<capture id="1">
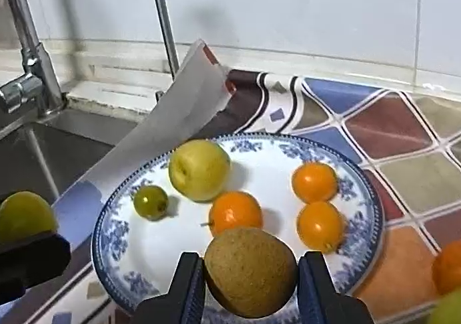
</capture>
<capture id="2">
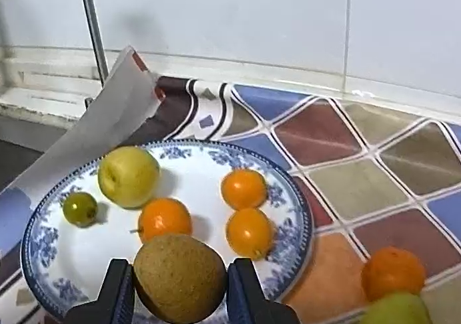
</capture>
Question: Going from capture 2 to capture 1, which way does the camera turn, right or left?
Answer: left

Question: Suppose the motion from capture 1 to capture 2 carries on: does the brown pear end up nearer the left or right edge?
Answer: left

